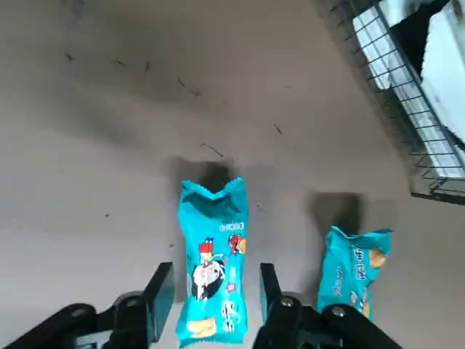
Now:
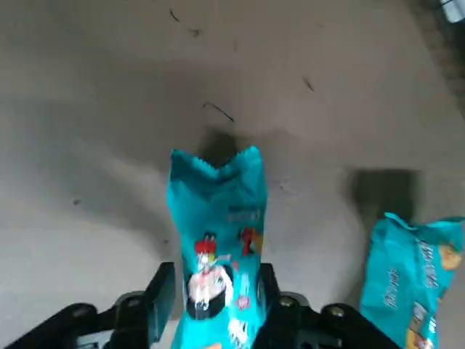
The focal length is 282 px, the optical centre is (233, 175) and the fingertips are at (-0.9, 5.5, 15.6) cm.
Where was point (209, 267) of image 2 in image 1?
[208, 262]
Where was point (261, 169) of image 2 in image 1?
[245, 193]
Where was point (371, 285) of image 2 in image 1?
[325, 279]
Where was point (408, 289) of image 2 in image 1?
[347, 281]
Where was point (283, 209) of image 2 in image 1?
[260, 221]
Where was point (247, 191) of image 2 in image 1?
[235, 209]
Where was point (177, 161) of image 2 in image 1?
[186, 187]
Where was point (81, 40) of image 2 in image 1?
[115, 100]
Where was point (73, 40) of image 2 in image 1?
[109, 100]
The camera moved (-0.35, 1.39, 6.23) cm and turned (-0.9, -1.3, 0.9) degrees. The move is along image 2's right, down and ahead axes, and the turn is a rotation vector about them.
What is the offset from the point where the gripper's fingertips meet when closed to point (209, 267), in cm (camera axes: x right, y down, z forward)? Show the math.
In image 1: (208, 262)
Lens distortion: small, but the shift is too small to rely on once the turn is undone
Depth ≈ 13.1 cm
Right of the camera = (x − centre x) × depth / focal length = (209 − 233) × 13.1 / 282 = -1.1 cm
Down from the camera = (y − centre y) × depth / focal length = (267 − 175) × 13.1 / 282 = 4.3 cm
From the fingertips = (right, down, depth) − fingertips = (-1.1, 4.3, 13.1) − (-0.9, 5.5, 15.6) = (-0.2, -1.2, -2.5) cm
Between the fingers? maybe
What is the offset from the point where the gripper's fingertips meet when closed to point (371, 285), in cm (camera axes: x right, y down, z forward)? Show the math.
In image 1: (325, 279)
Lens distortion: small
Corrected for the turn = (325, 279) rotated by (0.9, 1.3, -0.9) degrees = (333, 273)
Disparity in x = 333 − 371 = -38 px
Pixels from centre = 333 − 233 = 100 px
Depth = (focal length × move right − pixels from centre × move ahead) / disparity = (282 × (-0.35) − 100 × 6.23) / (-38) = (-98.7 − 623) / (-38) = -721.7 / (-38) = 19.0 cm
Right of the camera = (x − centre x) × depth / focal length = (371 − 233) × 19.0 / 282 = 9.3 cm
Down from the camera = (y − centre y) × depth / focal length = (285 − 175) × 19.0 / 282 = 7.4 cm
From the fingertips = (right, down, depth) − fingertips = (9.3, 7.4, 19.0) − (-0.9, 5.5, 15.6) = (10.2, 1.9, 3.4) cm
Between the fingers? no
